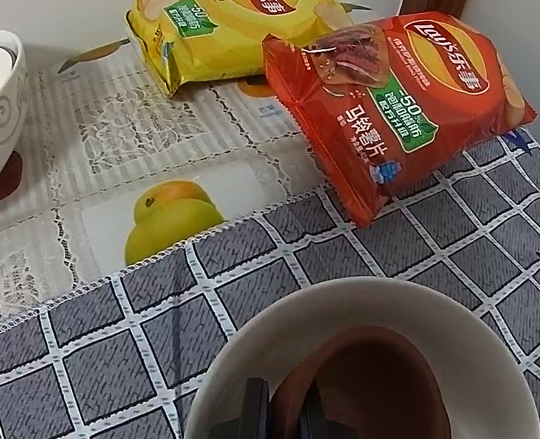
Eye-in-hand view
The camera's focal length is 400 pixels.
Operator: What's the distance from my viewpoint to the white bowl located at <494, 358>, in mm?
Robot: Depth: 122 mm.
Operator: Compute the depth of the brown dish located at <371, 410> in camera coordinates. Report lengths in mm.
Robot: Roughly 124 mm from the viewpoint.
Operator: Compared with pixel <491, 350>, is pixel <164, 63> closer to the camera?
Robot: No.
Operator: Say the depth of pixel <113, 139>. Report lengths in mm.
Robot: Its depth is about 246 mm.
